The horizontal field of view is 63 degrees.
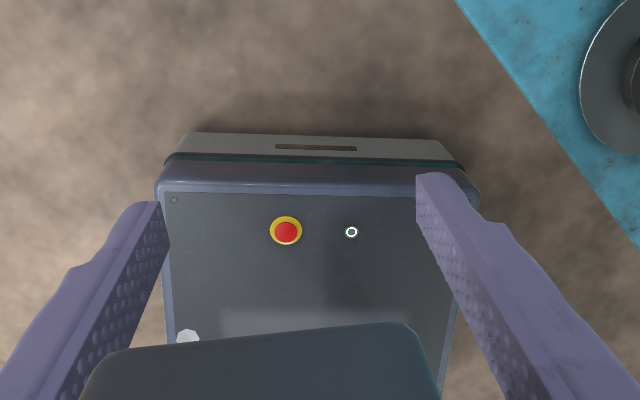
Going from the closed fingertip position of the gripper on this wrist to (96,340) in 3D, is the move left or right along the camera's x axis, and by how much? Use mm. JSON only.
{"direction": "left", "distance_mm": 37}

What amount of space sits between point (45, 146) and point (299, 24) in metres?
0.521

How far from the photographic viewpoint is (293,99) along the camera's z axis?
3.126 feet

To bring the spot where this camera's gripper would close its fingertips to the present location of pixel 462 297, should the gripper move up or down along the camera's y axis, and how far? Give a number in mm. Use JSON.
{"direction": "down", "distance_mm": 20}

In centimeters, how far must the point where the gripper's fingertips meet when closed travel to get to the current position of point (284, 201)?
58.5

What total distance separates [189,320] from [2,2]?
2.001 ft

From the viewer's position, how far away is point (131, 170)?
0.993 m

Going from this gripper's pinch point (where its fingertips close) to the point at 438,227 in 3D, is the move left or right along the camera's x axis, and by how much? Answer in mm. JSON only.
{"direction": "right", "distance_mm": 42}

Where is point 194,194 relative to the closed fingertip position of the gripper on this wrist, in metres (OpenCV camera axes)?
(-0.169, -0.011, 0.571)

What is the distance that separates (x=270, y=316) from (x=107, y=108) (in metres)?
0.480

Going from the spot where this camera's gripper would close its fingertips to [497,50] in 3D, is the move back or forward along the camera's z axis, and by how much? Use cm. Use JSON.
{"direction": "forward", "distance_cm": 50.0}

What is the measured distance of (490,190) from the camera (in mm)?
1052

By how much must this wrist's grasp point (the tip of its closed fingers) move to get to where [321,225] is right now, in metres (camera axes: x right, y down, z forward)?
(0.012, 0.035, 0.603)

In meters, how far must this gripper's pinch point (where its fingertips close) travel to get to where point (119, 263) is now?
0.058

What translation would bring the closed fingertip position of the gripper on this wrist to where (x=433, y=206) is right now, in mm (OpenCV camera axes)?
(41, -2, -23)

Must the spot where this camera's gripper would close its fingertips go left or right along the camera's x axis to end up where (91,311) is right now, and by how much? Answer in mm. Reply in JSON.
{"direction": "left", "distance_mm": 40}

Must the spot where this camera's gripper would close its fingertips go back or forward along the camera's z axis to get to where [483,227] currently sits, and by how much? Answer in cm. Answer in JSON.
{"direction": "back", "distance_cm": 4.0}

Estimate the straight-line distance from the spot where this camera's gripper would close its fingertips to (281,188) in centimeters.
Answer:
57.8

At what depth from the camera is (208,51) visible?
0.910 metres

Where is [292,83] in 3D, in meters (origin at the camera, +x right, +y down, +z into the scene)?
(-0.050, -0.211, 0.941)
